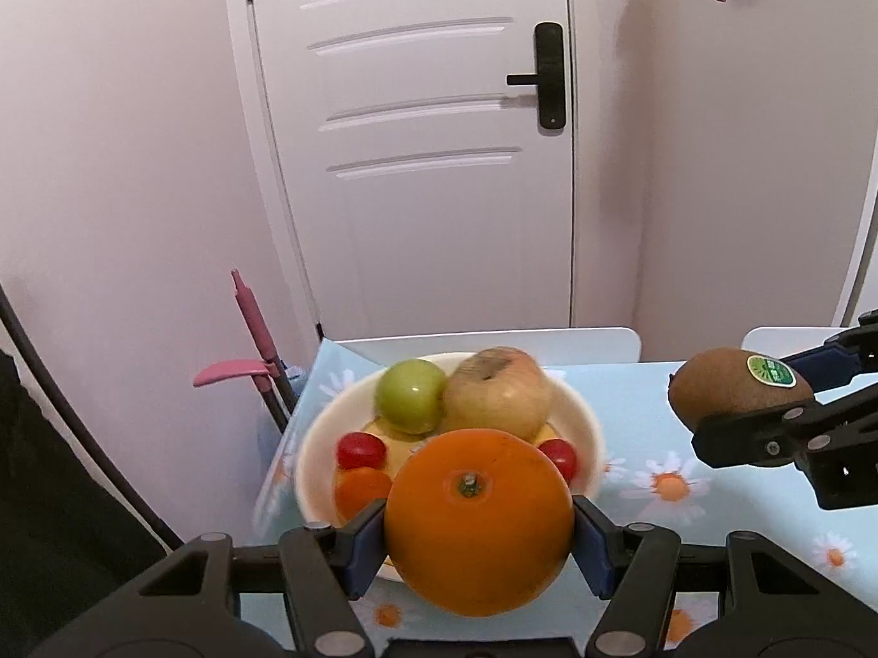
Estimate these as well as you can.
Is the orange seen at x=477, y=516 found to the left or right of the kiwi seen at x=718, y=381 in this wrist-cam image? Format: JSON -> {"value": "left"}
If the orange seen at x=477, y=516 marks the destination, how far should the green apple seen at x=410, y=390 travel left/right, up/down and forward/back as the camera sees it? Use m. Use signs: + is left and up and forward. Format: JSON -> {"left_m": -0.048, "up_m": -0.036, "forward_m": -0.204}
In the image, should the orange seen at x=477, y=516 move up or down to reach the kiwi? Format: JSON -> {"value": "up"}
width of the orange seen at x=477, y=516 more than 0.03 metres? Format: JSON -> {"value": true}
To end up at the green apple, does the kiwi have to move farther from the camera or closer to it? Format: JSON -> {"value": "farther"}
